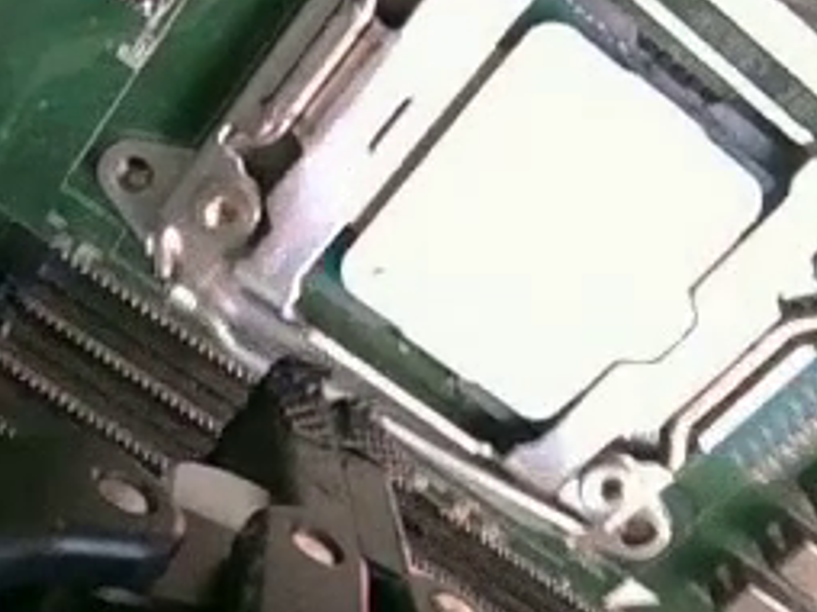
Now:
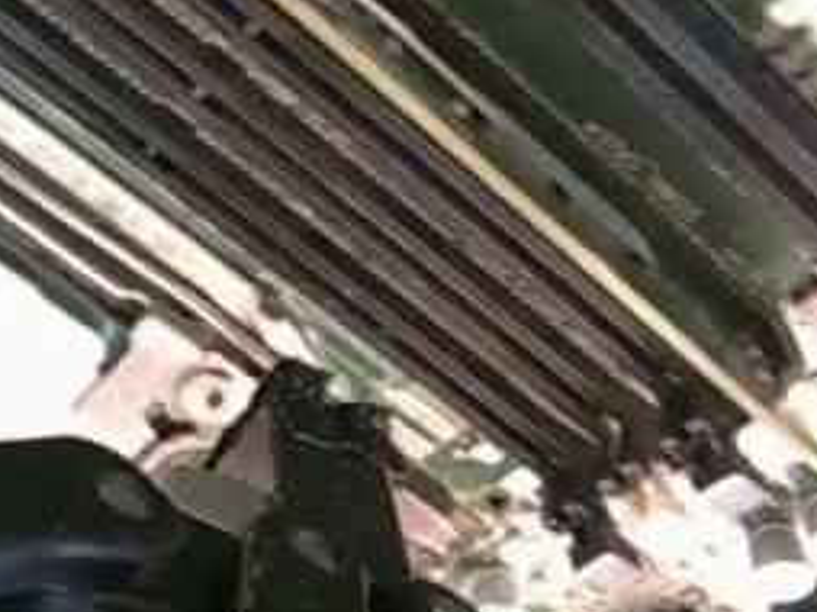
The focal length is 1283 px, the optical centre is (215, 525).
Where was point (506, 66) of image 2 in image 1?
out of view
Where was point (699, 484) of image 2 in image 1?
out of view
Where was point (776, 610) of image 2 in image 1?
out of view
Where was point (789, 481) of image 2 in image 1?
out of view
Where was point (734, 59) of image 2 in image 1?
out of view
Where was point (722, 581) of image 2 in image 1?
out of view
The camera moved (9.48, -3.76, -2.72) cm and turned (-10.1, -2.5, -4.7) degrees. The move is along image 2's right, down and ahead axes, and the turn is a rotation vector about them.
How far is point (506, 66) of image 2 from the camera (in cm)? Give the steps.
Same point in image 1: out of view, so can't triangulate
Depth ≈ 14.5 cm
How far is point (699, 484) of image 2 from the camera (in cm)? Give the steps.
Same point in image 1: out of view, so can't triangulate
Depth ≈ 15.7 cm
